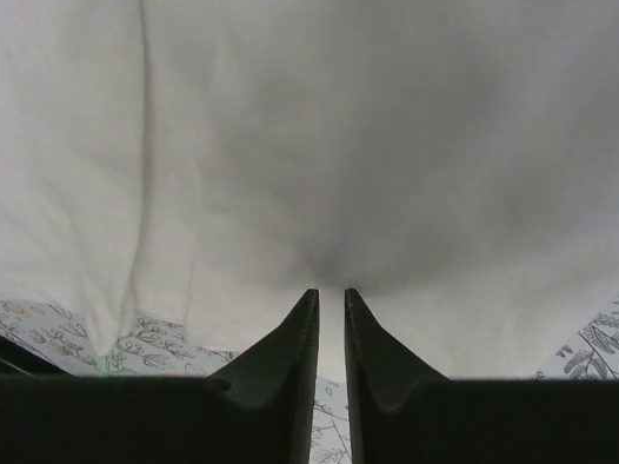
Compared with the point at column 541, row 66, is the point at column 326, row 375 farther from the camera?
Yes.
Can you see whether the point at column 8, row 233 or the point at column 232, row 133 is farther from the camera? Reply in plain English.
Between the point at column 8, row 233 and the point at column 232, row 133, the more distant from the lens is the point at column 8, row 233.
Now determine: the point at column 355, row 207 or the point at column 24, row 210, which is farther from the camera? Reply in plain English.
Measured from the camera, the farther of the point at column 355, row 207 and the point at column 24, row 210 is the point at column 24, row 210.
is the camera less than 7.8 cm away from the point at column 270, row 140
No.
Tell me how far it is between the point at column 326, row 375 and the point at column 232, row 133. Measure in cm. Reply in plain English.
The actual distance between the point at column 326, row 375 and the point at column 232, row 133 is close to 12.2 cm.
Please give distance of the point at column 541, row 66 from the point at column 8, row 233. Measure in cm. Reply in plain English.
A straight line from the point at column 541, row 66 to the point at column 8, row 233 would be 17.4 cm long.
